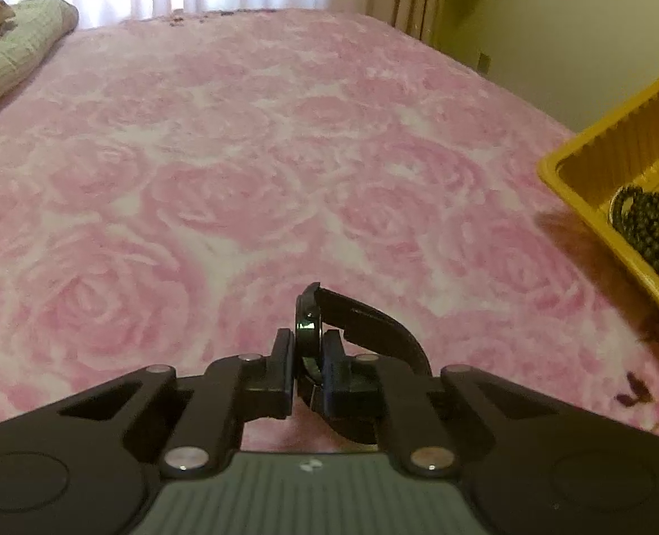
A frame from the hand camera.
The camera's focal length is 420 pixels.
The pink rose bedspread at (210, 172) has a depth from the camera of thirty-four centimetres.
Of the black wristwatch at (366, 324) and the spot at pixel (84, 341), the lower depth value goes to the black wristwatch at (366, 324).
Along the optical axis, the spot at pixel (77, 228) is offset behind the spot at pixel (223, 318) by four centimetres.
Measured from the camera, the spot at pixel (70, 355) is nineteen centimetres away.
The distance from the spot at pixel (613, 61) to the black wristwatch at (366, 324) is one hundred fifty-five centimetres.
The spot at pixel (183, 152) is at a depth of thirty-seven centimetres.
Relative to the spot at pixel (145, 208), the spot at pixel (613, 61) is further back by eighty-one centimetres.
